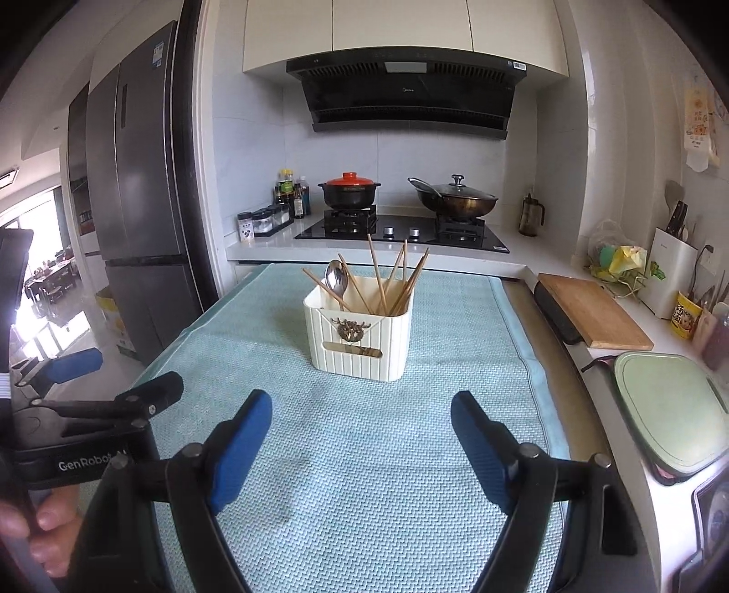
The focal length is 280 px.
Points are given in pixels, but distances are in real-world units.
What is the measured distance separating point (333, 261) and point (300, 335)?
0.555 feet

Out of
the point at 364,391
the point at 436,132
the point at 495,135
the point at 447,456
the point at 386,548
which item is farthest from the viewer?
the point at 436,132

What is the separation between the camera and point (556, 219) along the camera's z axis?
87.0 cm

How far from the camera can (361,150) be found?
3.855 feet

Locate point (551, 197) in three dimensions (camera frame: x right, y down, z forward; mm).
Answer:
(799, -492, 891)

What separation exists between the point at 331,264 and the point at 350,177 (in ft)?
2.212

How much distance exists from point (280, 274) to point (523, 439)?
75.7 centimetres

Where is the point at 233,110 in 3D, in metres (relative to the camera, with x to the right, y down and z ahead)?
(-0.482, -0.776, 0.765)

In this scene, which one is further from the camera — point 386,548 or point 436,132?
point 436,132

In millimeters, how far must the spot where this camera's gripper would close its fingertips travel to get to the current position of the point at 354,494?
232

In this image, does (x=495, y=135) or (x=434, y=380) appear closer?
(x=434, y=380)

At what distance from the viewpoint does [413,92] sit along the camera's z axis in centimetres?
85.3

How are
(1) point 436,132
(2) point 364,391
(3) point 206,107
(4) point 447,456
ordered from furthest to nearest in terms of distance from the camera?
1. (1) point 436,132
2. (3) point 206,107
3. (2) point 364,391
4. (4) point 447,456

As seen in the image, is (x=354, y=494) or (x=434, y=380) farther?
(x=434, y=380)

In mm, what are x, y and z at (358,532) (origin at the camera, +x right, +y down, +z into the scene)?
(-2, 236, 239)

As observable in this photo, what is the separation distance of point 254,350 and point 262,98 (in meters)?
1.128

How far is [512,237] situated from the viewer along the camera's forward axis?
1.009 m

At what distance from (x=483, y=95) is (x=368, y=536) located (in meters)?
1.339

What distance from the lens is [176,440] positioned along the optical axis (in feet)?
1.071

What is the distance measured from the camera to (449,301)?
26.48 inches

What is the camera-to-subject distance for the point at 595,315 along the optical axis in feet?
1.466

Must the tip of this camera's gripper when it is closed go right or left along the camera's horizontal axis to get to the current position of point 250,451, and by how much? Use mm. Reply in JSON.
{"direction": "left", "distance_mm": 43}

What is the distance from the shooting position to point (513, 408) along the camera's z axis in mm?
378

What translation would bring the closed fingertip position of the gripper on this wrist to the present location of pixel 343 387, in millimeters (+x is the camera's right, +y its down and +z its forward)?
(-28, 78, 307)

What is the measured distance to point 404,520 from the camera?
250 millimetres

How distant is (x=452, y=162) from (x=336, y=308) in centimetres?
105.0

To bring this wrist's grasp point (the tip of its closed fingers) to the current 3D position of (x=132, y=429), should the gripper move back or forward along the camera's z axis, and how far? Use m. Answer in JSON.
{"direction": "back", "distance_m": 0.052}
